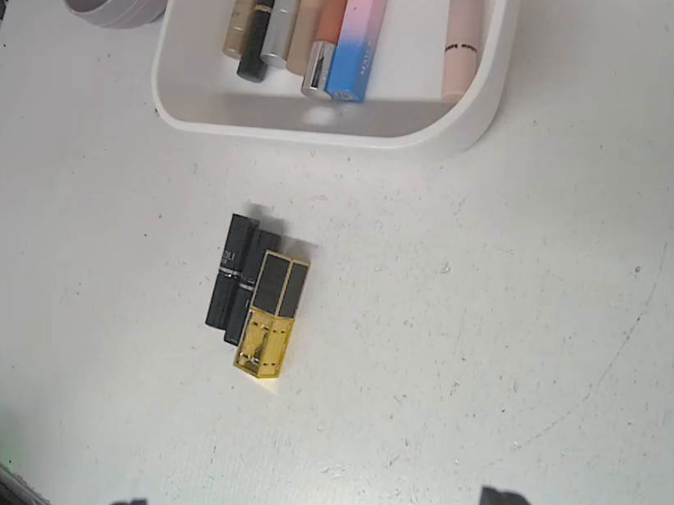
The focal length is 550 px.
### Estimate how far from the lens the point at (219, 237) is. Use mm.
roughly 399 mm

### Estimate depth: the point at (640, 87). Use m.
roughly 0.295 m

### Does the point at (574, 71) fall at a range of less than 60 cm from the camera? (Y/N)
Y

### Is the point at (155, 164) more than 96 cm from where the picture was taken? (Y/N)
N

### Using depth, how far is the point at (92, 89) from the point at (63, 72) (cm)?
roughly 5.7 cm

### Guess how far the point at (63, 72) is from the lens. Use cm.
roughly 52.2 cm

